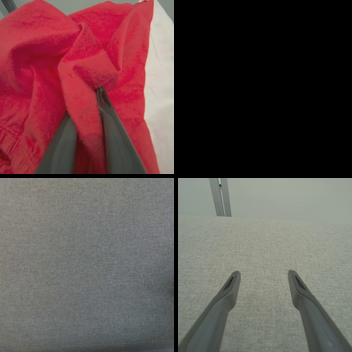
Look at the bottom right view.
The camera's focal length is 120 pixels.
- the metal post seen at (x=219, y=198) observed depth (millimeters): 546
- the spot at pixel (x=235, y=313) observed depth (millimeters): 115
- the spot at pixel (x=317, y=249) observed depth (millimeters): 208
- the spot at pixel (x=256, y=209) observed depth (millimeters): 576
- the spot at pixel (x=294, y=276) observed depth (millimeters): 99
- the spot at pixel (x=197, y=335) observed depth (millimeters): 53
